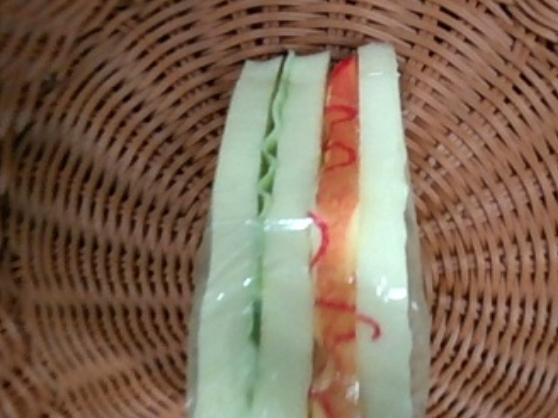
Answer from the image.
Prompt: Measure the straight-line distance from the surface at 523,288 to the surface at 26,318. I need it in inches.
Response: 7.0 inches

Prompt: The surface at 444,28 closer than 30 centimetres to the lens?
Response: Yes

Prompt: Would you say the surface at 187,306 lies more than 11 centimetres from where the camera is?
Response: Yes

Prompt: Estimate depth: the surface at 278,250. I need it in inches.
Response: 6.0 inches

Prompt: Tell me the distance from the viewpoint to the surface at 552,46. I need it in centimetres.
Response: 20.0 centimetres

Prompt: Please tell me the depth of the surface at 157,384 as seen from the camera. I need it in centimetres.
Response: 24.9 centimetres

